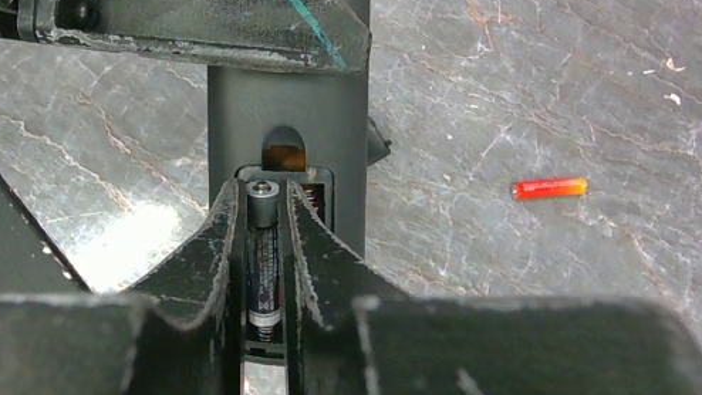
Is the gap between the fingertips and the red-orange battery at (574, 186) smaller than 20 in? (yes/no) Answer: yes
